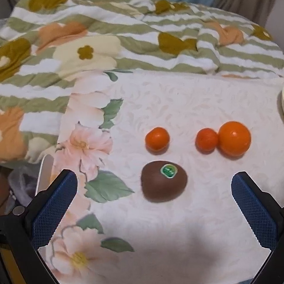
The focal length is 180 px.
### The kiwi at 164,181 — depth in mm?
217

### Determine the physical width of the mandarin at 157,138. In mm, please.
38

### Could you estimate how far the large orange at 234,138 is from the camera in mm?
261

